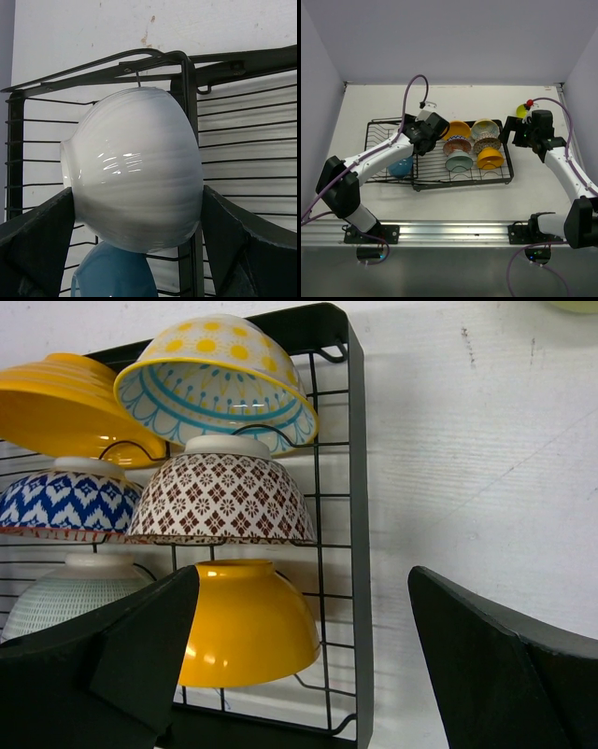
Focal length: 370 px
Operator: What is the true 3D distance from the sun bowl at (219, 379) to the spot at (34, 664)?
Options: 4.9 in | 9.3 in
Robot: 9.3 in
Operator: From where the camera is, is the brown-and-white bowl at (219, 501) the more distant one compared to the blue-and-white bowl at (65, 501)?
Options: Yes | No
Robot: No
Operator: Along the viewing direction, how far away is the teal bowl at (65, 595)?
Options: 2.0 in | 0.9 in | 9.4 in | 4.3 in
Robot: 9.4 in
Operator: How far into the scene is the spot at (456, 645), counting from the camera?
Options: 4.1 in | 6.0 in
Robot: 4.1 in
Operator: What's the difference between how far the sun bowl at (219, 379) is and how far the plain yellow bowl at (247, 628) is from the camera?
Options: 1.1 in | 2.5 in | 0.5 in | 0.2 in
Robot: 2.5 in
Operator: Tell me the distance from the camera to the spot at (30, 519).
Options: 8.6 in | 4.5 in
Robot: 8.6 in
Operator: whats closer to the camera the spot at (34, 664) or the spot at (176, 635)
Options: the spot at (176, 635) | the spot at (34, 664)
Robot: the spot at (34, 664)
